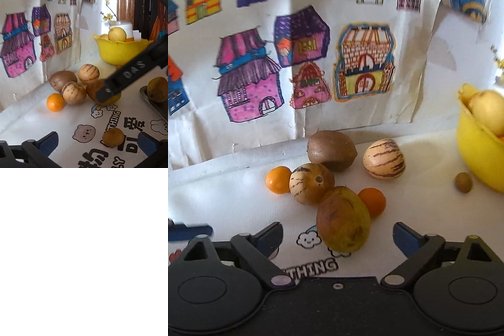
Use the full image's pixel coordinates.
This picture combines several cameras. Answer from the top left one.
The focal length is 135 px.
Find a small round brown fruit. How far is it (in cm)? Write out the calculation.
Location: (113, 137)
Edges: (104, 145), (121, 130)
Size in pixels = √((121 − 104)² + (145 − 130)²) = 23 px
Physical size ≈ 3.0 cm
Distance from the camera = focal length × physical size ÷ size in pixels = 135 × 3.0 ÷ 23 = 17.6 cm
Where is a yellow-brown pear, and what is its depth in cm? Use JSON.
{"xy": [158, 89], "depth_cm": 24.5}
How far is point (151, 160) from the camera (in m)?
0.068
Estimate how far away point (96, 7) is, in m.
0.436
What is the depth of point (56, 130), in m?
0.205
